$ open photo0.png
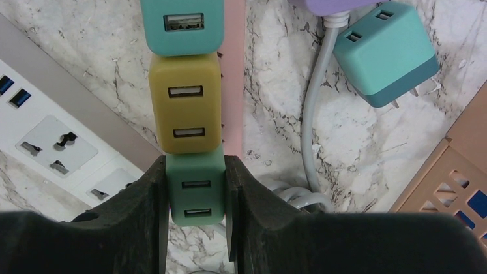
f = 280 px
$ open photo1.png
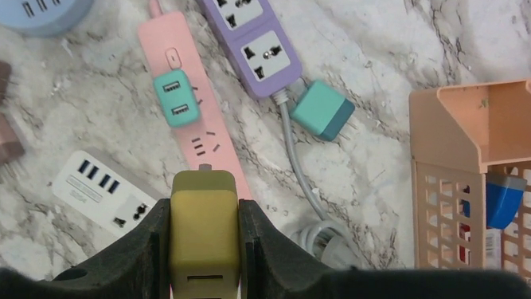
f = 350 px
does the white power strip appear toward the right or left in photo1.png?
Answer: Left.
